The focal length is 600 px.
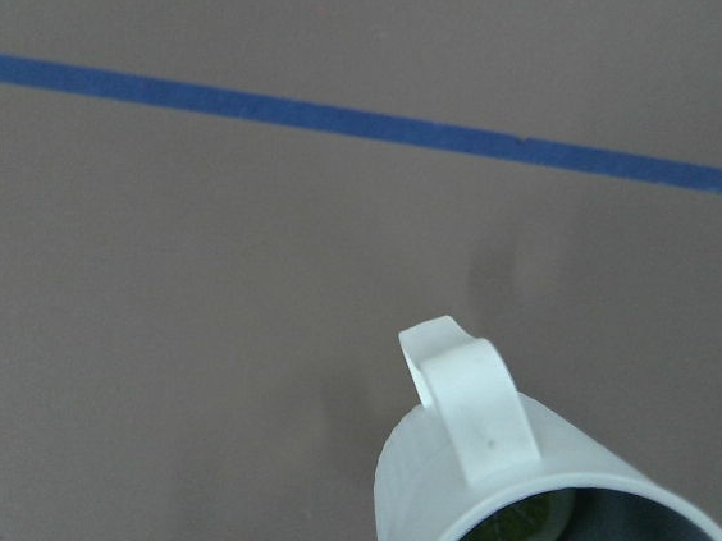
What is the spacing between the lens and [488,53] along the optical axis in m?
0.232

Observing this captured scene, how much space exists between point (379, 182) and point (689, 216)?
0.421 feet

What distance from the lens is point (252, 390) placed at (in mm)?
239

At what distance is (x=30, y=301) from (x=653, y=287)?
250 mm

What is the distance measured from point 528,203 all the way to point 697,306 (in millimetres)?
85

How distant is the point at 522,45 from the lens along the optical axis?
232 mm

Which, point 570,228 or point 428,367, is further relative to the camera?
point 570,228

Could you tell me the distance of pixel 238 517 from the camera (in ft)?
0.804

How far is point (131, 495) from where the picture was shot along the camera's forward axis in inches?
9.46

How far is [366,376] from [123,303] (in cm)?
10.0

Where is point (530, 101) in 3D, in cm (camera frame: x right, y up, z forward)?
(6.6, 6.6, 23.5)

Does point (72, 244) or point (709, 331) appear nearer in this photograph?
point (72, 244)

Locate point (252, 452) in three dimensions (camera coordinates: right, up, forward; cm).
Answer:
(-4.4, -7.5, 24.2)

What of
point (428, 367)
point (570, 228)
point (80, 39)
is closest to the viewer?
point (428, 367)

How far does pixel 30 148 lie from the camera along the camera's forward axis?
0.221 metres

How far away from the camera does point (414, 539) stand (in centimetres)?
14.6

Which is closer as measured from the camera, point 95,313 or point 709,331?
point 95,313

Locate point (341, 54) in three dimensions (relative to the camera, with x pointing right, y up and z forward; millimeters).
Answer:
(-8, 82, 227)

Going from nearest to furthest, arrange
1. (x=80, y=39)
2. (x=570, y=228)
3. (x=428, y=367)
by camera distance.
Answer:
(x=428, y=367)
(x=80, y=39)
(x=570, y=228)

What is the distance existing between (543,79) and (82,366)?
21.3 cm

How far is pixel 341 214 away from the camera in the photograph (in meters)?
0.234

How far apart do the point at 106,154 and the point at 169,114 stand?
2.8cm

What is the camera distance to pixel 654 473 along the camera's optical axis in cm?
25.8
